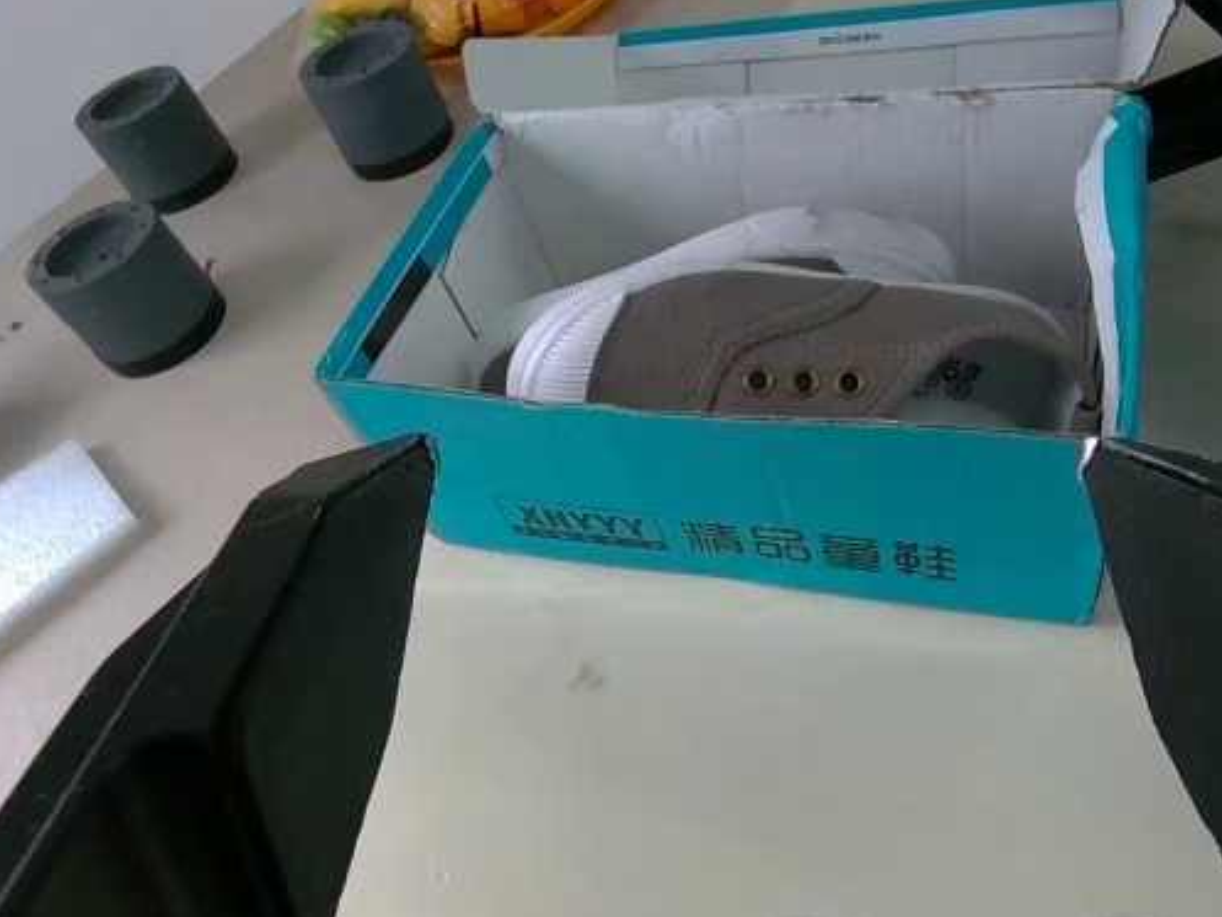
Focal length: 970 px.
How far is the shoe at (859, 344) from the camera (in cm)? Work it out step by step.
True size: about 15.8 cm
Edges: (530, 328), (1080, 356)
Size in the image = sqrt((1080 - 530)^2 + (356 - 328)^2) = 551 px
Depth = focal length * true size / size in the image = 970 * 15.8 / 551 = 27.8 cm
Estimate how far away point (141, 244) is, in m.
0.437
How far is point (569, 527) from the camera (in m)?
0.313
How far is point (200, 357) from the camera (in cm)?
47.3
